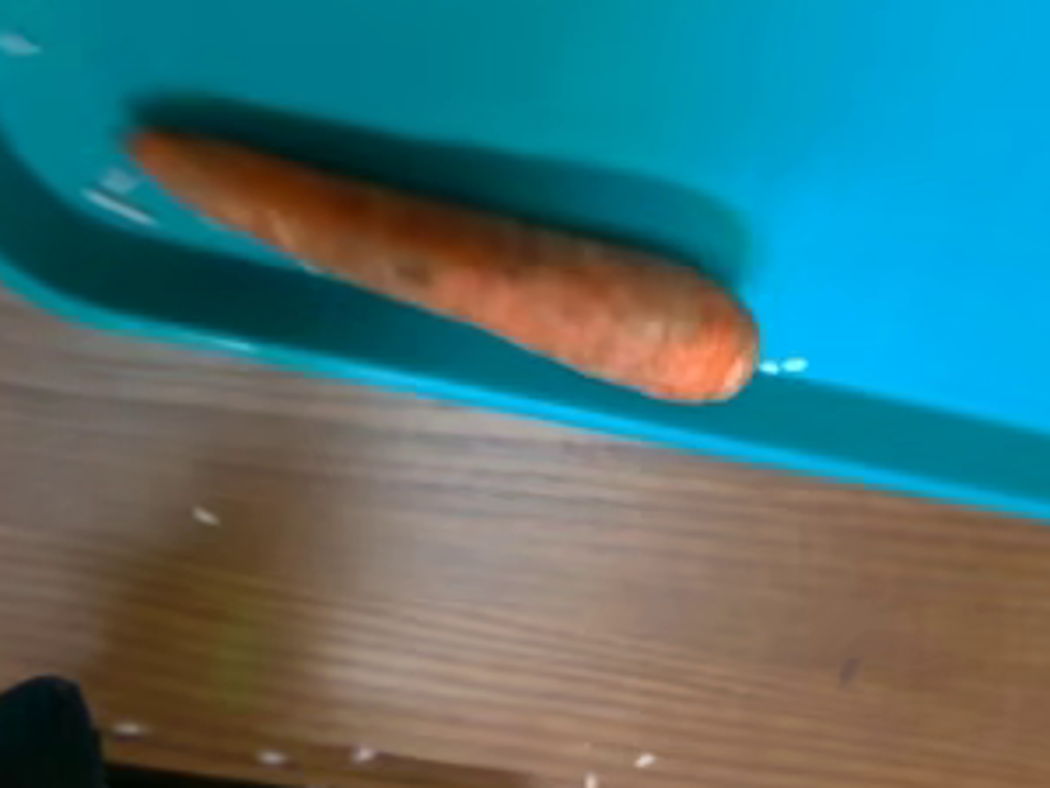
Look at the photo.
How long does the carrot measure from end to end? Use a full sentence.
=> Along its longest axis, the carrot measures 124 mm.
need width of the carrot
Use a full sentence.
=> The real-world width of the carrot is close to 21 mm.
